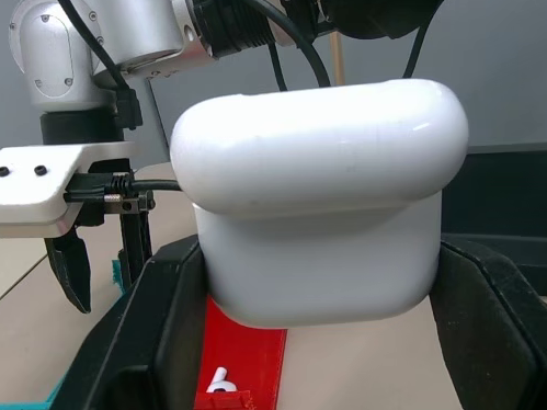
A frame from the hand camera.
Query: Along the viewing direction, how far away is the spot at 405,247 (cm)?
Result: The camera sees the spot at 405,247 at a depth of 8.4 cm.
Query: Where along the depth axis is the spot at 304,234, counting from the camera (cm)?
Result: The range from the camera to the spot at 304,234 is 8.4 cm.
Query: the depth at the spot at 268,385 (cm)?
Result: The spot at 268,385 sits 22.5 cm from the camera.
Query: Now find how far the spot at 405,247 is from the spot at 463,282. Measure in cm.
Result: Going straight from the spot at 463,282 to the spot at 405,247 covers 1.2 cm.
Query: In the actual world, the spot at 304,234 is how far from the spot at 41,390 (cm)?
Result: Measured in 3D, the distance from the spot at 304,234 to the spot at 41,390 is 25.5 cm.
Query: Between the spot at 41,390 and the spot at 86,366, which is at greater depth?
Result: Between the spot at 86,366 and the spot at 41,390, the one that lies farther from the camera is the spot at 41,390.
